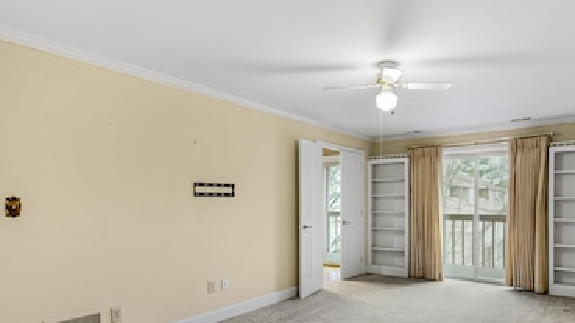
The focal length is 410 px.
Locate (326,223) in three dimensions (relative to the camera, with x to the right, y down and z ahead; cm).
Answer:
(83, 129, 833)

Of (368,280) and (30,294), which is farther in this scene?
(368,280)

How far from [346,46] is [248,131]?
2.10m

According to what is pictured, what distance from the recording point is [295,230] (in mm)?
5512

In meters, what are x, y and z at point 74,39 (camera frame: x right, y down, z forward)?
(-1.52, -0.86, 3.33)

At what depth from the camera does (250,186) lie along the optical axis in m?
4.95

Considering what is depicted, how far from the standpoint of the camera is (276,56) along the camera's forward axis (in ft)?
11.3

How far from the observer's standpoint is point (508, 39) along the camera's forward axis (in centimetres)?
289

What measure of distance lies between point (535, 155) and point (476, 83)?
2.22m

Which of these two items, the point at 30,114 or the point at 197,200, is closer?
the point at 30,114

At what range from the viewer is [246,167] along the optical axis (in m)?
4.92

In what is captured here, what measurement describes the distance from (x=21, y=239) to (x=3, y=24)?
1.45 meters

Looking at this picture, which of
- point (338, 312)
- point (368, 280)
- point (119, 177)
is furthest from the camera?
point (368, 280)

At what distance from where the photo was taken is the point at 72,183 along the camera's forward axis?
11.3 ft

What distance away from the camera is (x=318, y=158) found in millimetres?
5811

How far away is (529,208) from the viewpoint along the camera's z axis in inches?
210

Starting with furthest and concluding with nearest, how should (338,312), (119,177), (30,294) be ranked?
1. (338,312)
2. (119,177)
3. (30,294)

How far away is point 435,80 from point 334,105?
1367 millimetres

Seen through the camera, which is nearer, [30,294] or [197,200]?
[30,294]

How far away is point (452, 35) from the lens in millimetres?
2842

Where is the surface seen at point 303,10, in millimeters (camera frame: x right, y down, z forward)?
(115, -915, 2623)

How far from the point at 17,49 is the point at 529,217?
230 inches

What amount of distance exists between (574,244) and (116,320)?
214 inches
